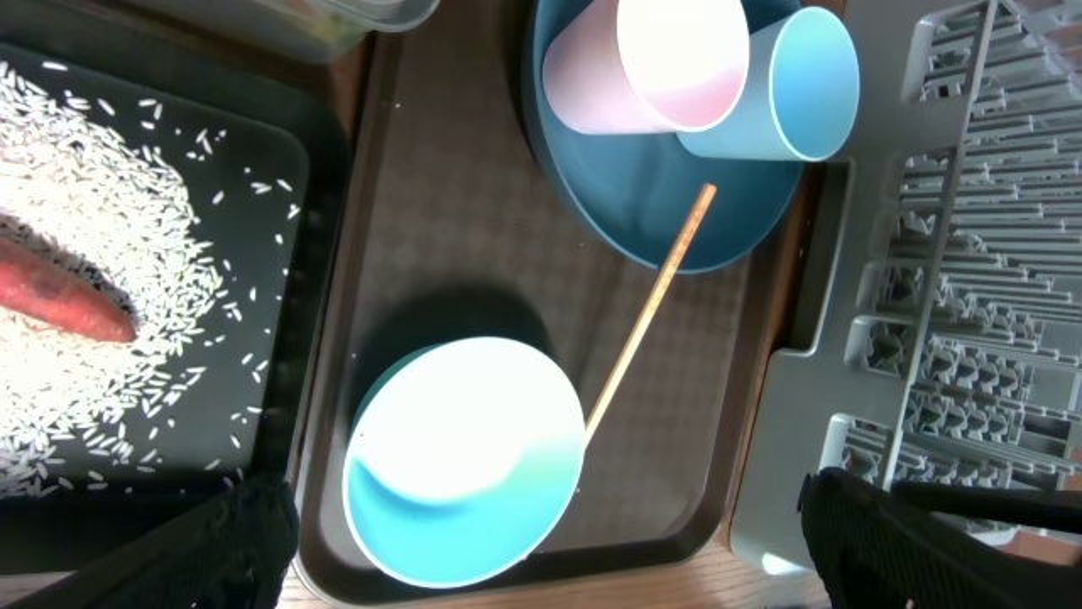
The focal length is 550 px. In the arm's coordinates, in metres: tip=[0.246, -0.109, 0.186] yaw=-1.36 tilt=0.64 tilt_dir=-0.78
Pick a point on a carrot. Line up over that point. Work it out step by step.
Carrot: pixel (46, 293)
Where the gripper would land: (330, 335)
Gap right in the picture ≈ -0.095 m
Gap up in the picture ≈ 0.024 m
Picture right, in the arm's axes = (cos(yaw), sin(yaw)) = (cos(-1.36), sin(-1.36)) = (0.209, -0.978)
Picture up, in the arm's axes = (-sin(yaw), cos(yaw)) = (0.978, 0.209)
Move = gap right * picture right + gap up * picture up = -0.095 * (0.209, -0.978) + 0.024 * (0.978, 0.209) = (0.004, 0.098) m
Target = tip + move = (0.246, -0.109) + (0.004, 0.098) = (0.250, -0.011) m
Distance to move = sqrt(0.004^2 + 0.098^2) = 0.098 m
Lined up to begin with (within 0.02 m)? 0.098 >= 0.02, so no
